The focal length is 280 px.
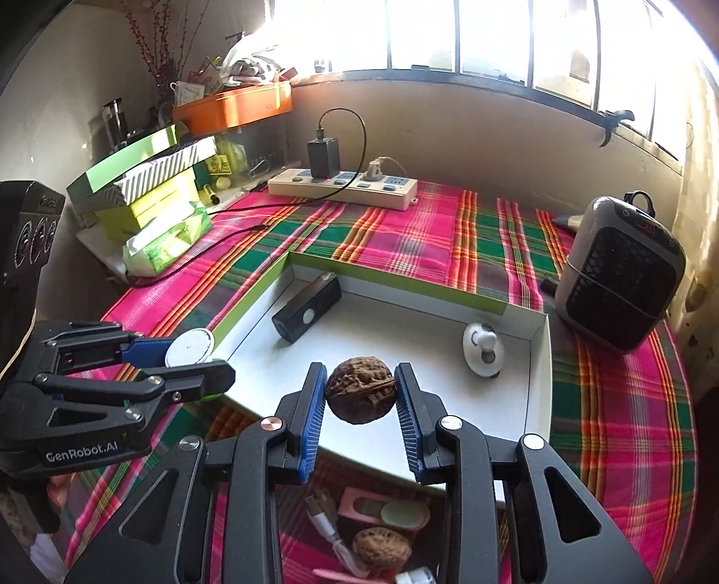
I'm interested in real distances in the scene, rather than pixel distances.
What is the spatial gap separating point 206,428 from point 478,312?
0.23m

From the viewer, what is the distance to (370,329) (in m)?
0.23

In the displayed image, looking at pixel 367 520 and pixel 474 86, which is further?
pixel 474 86

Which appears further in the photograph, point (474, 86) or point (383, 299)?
point (474, 86)

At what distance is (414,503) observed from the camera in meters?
0.11

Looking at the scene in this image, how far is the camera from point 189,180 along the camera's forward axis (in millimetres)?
406

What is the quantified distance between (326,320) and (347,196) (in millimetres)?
239

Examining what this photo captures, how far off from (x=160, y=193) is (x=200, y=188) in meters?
0.19

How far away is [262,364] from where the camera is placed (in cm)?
20.5

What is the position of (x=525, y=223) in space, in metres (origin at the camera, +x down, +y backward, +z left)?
(-0.119, -0.355, -0.257)

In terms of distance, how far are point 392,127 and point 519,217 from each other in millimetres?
303

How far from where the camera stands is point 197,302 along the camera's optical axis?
0.863 ft

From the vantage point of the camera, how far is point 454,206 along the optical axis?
15.28 inches

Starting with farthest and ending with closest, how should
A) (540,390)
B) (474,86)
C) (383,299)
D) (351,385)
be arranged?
(474,86), (383,299), (540,390), (351,385)

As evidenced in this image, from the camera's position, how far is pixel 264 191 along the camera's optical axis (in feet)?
1.56

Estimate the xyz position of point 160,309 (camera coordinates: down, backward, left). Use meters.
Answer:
(0.009, -0.258, 0.225)

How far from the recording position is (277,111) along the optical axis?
458 millimetres

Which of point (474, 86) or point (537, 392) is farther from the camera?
point (474, 86)

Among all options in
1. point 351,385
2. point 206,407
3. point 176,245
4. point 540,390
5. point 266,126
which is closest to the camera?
point 351,385

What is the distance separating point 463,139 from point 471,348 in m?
0.43

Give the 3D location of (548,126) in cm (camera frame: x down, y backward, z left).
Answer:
(-31.1, -32.8, -34.0)

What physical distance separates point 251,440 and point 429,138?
0.56 m

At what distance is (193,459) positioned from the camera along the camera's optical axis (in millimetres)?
57
